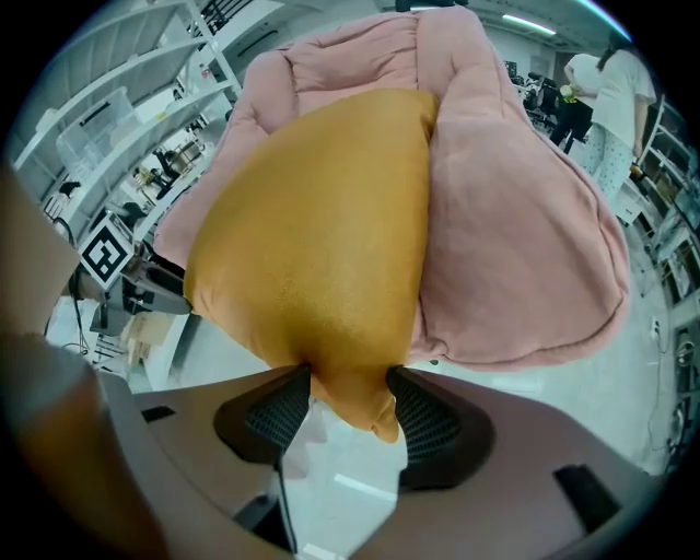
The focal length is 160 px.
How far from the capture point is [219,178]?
0.867 ft

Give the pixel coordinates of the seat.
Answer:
(350, 59)
